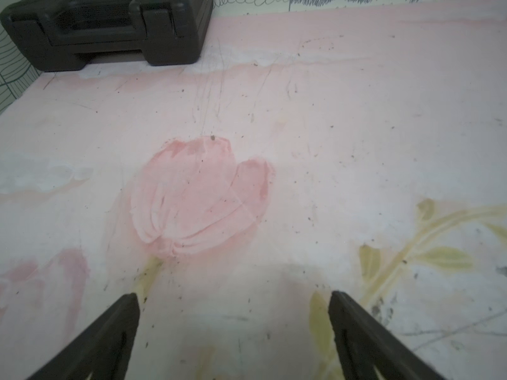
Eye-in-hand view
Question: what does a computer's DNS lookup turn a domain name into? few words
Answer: An IP address

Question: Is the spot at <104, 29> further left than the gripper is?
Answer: yes

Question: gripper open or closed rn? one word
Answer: Open

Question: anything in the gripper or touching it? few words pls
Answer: No, nothing held

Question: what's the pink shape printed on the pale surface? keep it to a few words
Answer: A pink flower

